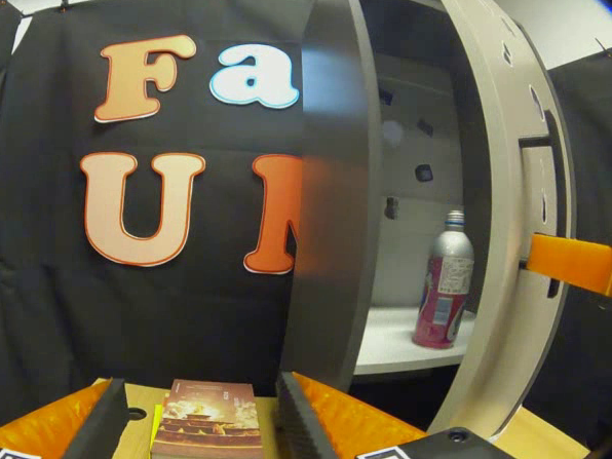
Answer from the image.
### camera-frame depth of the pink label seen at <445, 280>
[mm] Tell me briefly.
416 millimetres from the camera.

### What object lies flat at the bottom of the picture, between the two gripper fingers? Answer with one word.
Book

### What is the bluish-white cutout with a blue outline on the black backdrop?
The letter a

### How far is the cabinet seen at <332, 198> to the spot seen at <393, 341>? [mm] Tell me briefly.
246 millimetres

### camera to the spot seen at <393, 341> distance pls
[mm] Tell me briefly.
Close to 439 millimetres.

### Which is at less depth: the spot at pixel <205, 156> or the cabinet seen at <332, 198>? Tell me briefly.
The cabinet seen at <332, 198> is closer to the camera.

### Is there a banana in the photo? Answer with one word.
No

